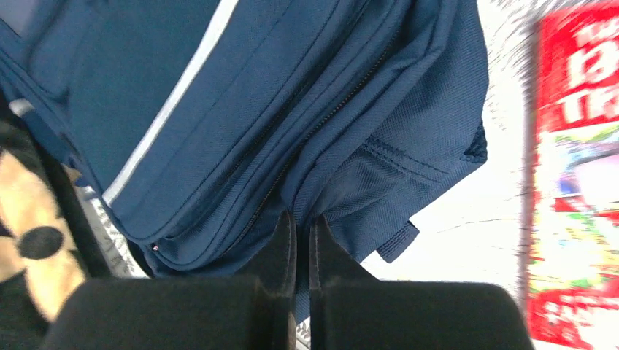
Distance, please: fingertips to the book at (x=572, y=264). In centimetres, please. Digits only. 16.6
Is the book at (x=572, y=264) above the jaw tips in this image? no
